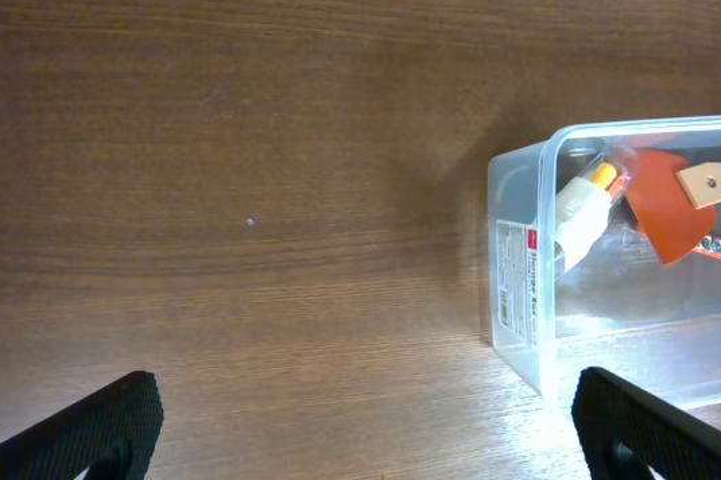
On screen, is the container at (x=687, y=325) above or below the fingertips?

The container at (x=687, y=325) appears above the fingertips in the image.

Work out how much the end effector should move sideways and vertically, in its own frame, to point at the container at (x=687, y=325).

The gripper should go 29 cm to the right and 18 cm down.

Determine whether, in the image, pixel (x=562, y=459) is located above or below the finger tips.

In the image, pixel (x=562, y=459) is below the finger tips.

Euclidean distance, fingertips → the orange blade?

It measures 35 cm.

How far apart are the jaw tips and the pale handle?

It measures 39 cm.

